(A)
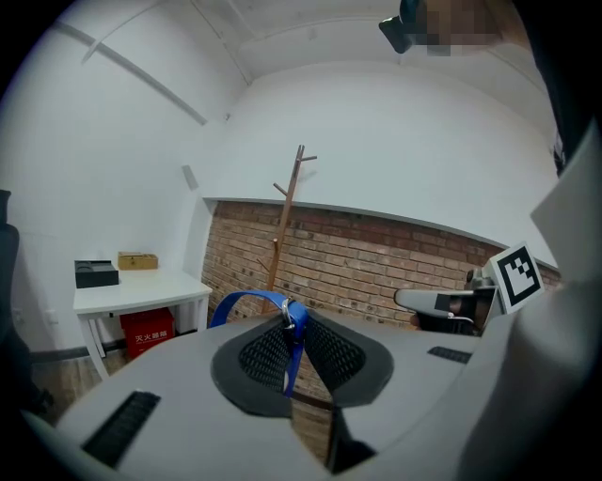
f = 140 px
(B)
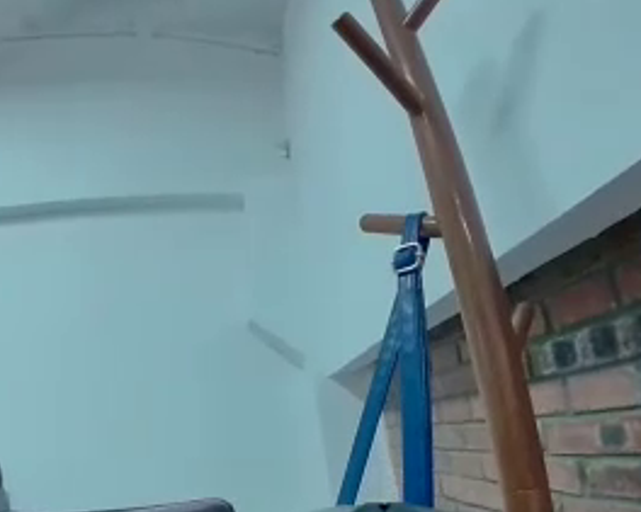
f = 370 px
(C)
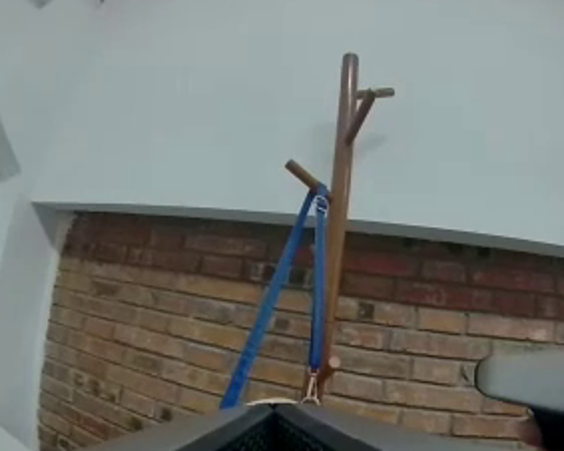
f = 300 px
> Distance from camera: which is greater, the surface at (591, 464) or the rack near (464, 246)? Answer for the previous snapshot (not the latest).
The surface at (591, 464).
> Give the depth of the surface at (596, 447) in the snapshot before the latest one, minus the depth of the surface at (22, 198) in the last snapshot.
-40.0 cm.
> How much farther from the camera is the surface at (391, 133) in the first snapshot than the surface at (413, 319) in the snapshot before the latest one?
42.3 cm.
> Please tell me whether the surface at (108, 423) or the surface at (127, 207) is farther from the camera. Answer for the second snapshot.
The surface at (127, 207).
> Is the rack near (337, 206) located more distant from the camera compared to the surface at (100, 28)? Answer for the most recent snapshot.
No.
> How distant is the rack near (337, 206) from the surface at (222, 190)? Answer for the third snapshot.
28.1 cm.
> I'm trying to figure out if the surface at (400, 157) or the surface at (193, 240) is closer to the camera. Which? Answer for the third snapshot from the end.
The surface at (400, 157).
